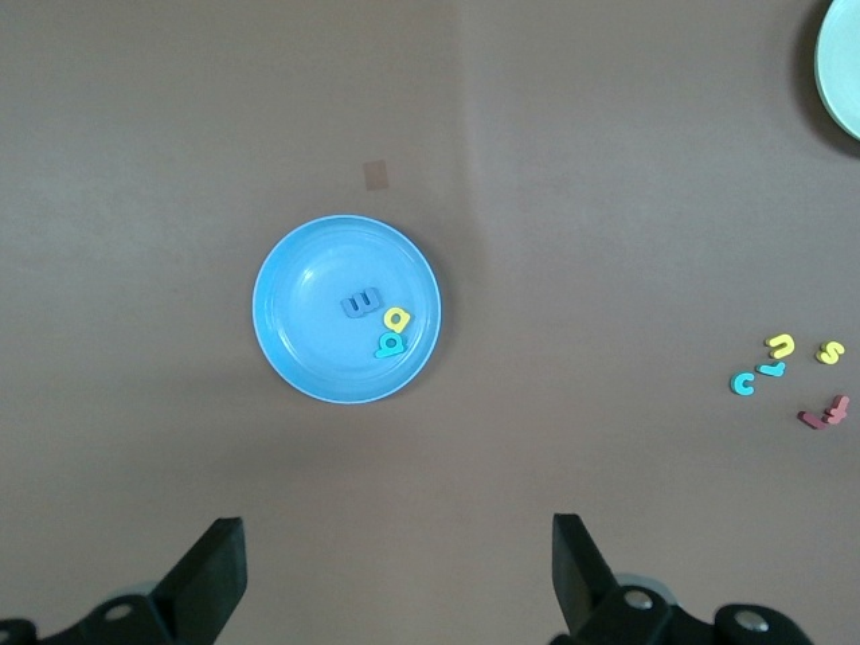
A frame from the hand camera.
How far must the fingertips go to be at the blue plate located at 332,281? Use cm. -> 42.5 cm
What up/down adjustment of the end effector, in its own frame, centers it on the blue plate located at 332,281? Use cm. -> up by 7.8 cm
